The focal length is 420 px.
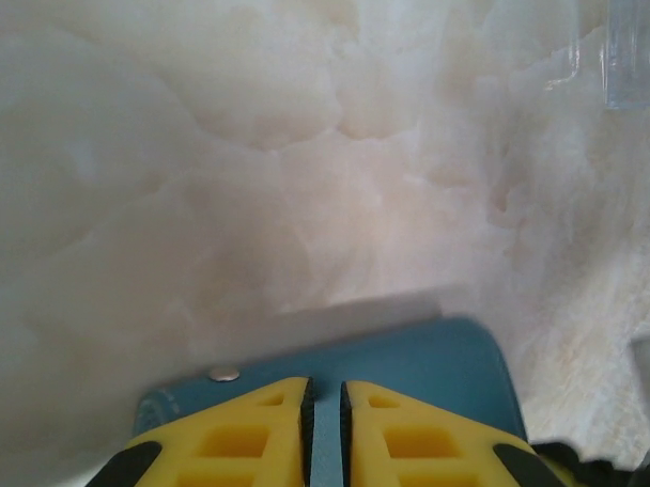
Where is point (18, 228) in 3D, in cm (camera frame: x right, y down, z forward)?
(-4.9, -0.2, 6.7)

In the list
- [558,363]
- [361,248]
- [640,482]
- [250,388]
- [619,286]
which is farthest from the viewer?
[619,286]

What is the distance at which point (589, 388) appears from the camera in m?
0.278

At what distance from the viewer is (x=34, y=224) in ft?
0.222

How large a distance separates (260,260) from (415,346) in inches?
2.38

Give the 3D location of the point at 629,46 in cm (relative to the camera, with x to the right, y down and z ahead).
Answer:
(13.9, -9.0, 19.0)

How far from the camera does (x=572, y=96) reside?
16.9cm

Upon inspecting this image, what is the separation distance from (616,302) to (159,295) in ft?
0.959

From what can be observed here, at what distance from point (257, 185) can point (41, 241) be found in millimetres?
41

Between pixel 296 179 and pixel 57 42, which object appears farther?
pixel 296 179

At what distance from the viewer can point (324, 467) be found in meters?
0.108

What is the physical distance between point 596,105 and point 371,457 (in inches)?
7.54

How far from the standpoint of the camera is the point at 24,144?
6.5 cm

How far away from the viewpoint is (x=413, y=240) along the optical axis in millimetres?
128

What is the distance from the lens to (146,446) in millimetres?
62

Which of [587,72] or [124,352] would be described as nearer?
[124,352]

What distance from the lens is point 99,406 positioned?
0.081 m

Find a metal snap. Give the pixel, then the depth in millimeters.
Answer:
(223, 375), 95 millimeters
